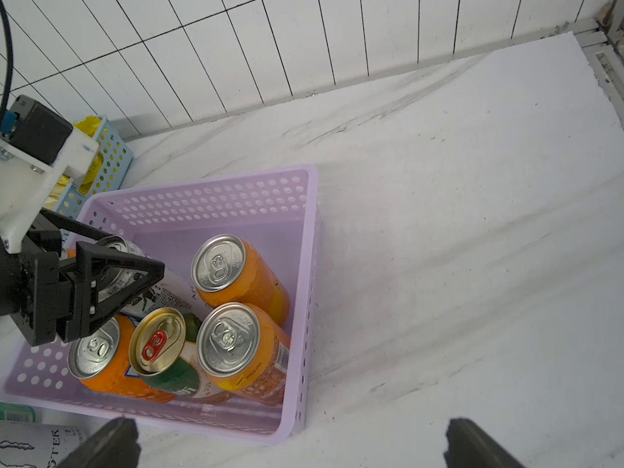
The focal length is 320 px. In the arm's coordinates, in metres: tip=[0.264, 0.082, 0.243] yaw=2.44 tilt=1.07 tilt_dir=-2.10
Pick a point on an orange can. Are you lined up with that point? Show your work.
Orange can: at (241, 341)
Spot straight below the gripper: (370, 463)
Gap right in the image ≈ -0.076 m
Gap up in the image ≈ 0.071 m
Image right, in the arm's axes = (cos(yaw), sin(yaw)) = (cos(2.44), sin(2.44)) = (-0.764, 0.645)
Image up, in the arm's axes = (-sin(yaw), cos(yaw)) = (-0.645, -0.764)
Move = gap right × image right + gap up × image up = -0.076 × (-0.764, 0.645) + 0.071 × (-0.645, -0.764) = (0.012, -0.103) m
Goal = tip + move = (0.264, 0.082) + (0.012, -0.103) = (0.276, -0.021) m
Length of the move = √(0.012² + (-0.103)²) = 0.104 m
Lined up (within 0.02 m)? 0.104 ≥ 0.02, so no
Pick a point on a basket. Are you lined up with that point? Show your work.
Basket: at (260, 207)
Spot straight below the gripper: (370, 463)
Gap right in the image ≈ -0.103 m
Gap up in the image ≈ 0.263 m
Image right, in the arm's axes = (cos(yaw), sin(yaw)) = (cos(2.44), sin(2.44)) = (-0.764, 0.645)
Image up, in the arm's axes = (-sin(yaw), cos(yaw)) = (-0.645, -0.764)
Move = gap right × image right + gap up × image up = -0.103 × (-0.764, 0.645) + 0.263 × (-0.645, -0.764) = (-0.091, -0.267) m
Goal = tip + move = (0.264, 0.082) + (-0.091, -0.267) = (0.173, -0.185) m
Length of the move = √((-0.091)² + (-0.267)²) = 0.282 m
Lined up (within 0.02 m)? 0.282 ≥ 0.02, so no
